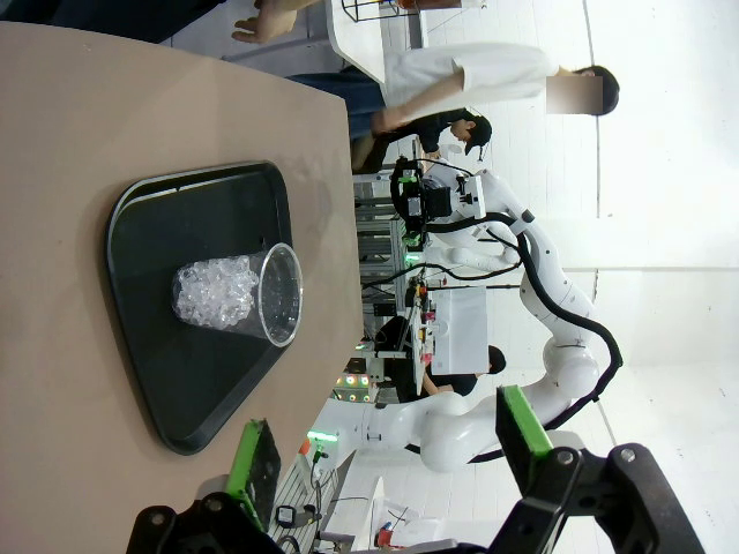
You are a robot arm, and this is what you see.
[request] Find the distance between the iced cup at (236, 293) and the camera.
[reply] roughly 0.345 meters
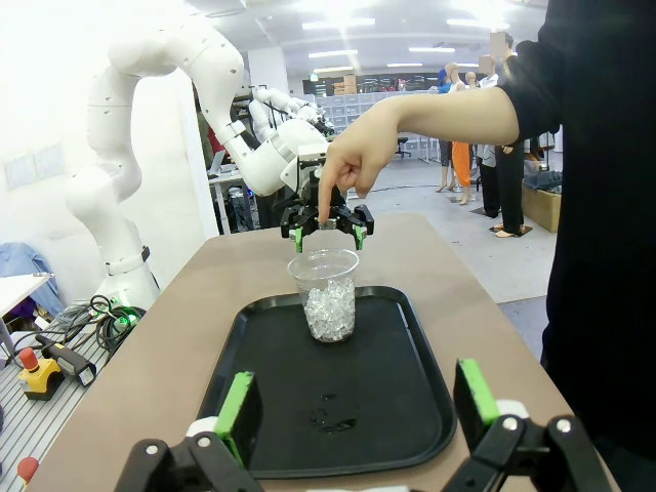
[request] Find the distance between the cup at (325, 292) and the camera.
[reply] roughly 0.424 meters
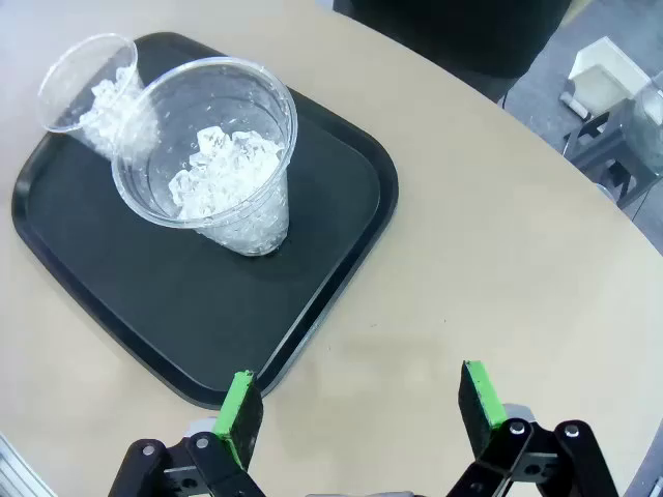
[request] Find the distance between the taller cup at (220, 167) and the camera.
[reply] roughly 0.190 meters
